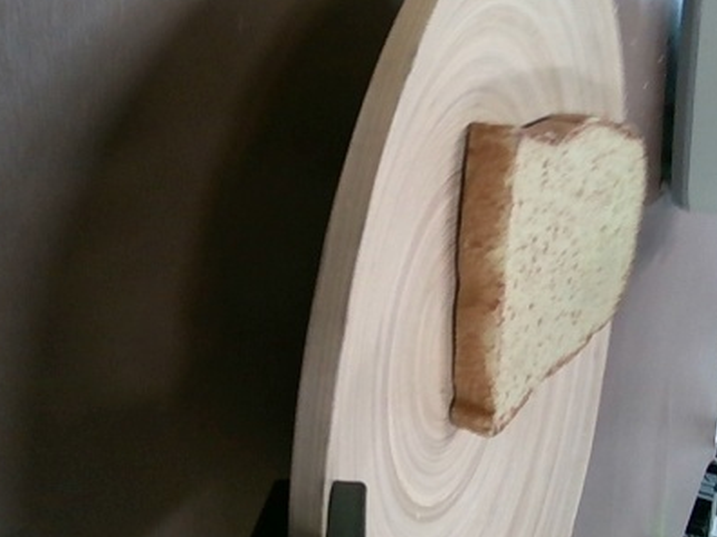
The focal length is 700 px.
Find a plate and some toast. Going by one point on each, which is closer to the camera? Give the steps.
Plate: at (390, 387), depth: about 21.0 cm
Toast: at (544, 259), depth: about 25.8 cm
Comparison: 21.0 < 25.8
Closer: plate
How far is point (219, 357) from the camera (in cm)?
19.0
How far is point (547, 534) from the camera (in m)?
0.343
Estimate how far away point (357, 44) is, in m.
0.221
